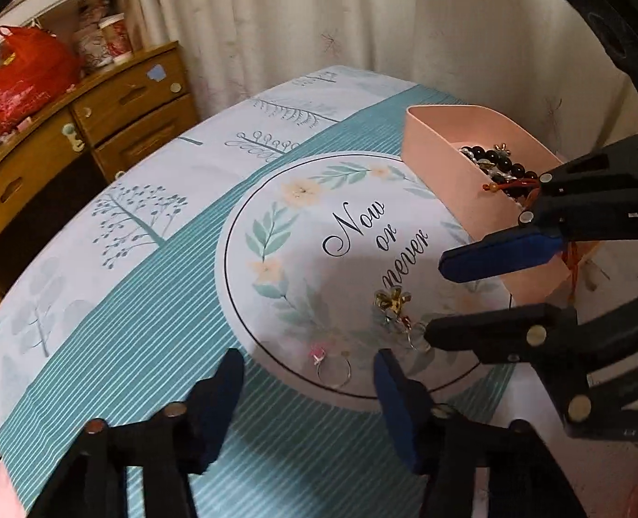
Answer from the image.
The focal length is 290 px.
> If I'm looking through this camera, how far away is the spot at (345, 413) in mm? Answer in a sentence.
It's 119 mm away.
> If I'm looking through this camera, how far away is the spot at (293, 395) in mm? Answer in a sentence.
It's 125 mm away.
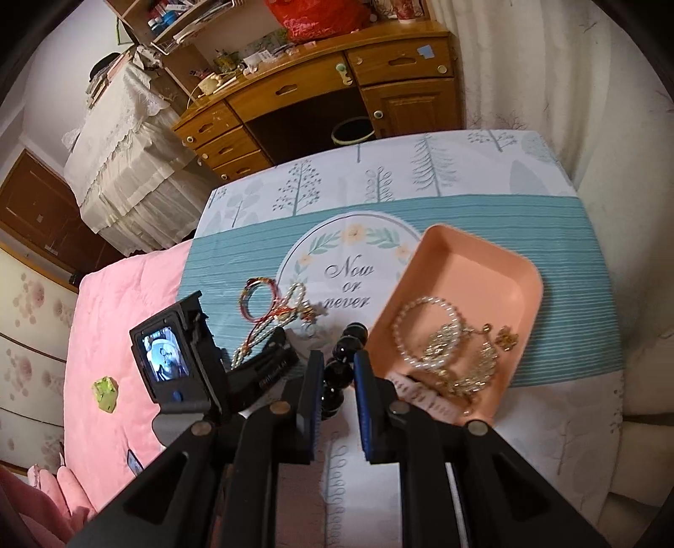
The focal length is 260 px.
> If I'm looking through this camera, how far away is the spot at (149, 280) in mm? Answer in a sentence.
It's 704 mm away.
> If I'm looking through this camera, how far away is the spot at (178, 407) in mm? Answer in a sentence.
It's 174 mm away.
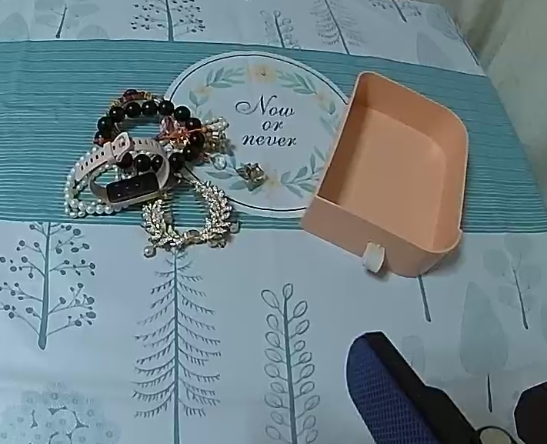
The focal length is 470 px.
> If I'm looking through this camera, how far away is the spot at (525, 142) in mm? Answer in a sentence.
It's 544 mm away.
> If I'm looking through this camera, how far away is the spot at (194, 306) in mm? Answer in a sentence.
It's 352 mm away.
